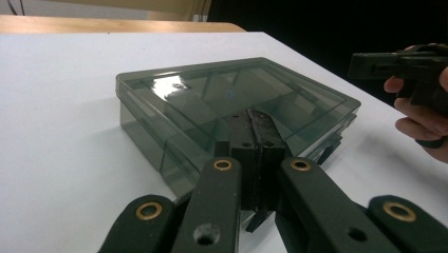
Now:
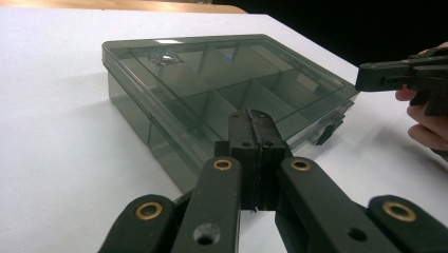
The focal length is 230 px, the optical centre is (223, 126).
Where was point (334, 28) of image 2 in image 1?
[328, 43]
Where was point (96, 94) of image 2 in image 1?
[107, 120]
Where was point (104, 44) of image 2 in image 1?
[118, 76]
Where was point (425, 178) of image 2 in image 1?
[420, 195]
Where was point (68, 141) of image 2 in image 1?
[83, 169]
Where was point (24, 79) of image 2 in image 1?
[39, 107]
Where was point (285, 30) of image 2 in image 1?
[282, 48]
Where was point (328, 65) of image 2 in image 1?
[324, 83]
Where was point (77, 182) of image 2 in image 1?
[94, 211]
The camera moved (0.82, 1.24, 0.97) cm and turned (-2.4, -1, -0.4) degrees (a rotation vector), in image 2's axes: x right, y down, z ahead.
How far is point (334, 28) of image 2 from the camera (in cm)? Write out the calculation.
In image 1: (328, 43)
Lens distortion: small
Corrected for the turn = (328, 43) rotated by (2.4, 1, 0.4) degrees = (335, 32)
Parallax in y = 32 - 28 = 4 px, too small to triangulate
Estimated depth ~ 93.5 cm
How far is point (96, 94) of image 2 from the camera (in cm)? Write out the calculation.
In image 1: (107, 120)
Lens distortion: small
Corrected for the turn = (107, 120) rotated by (2.4, 1, 0.4) degrees = (112, 110)
Parallax in x = 112 - 96 = 16 px
Pixels from centre = 112 - 223 = -111 px
Depth = (focal length * move right - pixels from centre * move ahead) / parallax = (230 * 0.82 - (-111) * 0.97) / 16 = (188.6 - (-107.67)) / 16 = 296.27 / 16 = 18.5 cm
